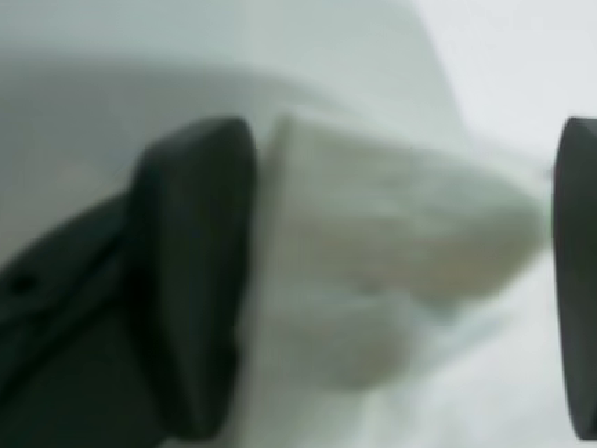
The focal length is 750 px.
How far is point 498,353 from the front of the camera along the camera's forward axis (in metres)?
0.163

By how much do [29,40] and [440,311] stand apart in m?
0.096

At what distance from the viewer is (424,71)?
6.20 inches

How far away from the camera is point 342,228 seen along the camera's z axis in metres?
0.153

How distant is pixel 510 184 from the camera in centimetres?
15.9

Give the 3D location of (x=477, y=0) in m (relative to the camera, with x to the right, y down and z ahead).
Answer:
(0.039, -0.049, 0.159)

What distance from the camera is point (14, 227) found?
14.8 cm

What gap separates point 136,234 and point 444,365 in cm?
9.2

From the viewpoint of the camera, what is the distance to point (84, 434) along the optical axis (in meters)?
0.087

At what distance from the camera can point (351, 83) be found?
155 mm

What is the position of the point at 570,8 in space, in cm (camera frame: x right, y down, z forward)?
(6.1, -4.9, 16.2)

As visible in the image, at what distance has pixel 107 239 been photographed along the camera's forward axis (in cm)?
9.5

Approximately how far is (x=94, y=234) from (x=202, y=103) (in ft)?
0.200

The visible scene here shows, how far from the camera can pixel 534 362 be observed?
164mm

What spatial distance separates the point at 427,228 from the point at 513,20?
5.0cm

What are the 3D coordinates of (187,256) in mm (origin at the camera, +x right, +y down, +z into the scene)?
(-13, 4, 96)

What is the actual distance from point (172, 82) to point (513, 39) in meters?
0.073

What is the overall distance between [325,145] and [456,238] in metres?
0.034
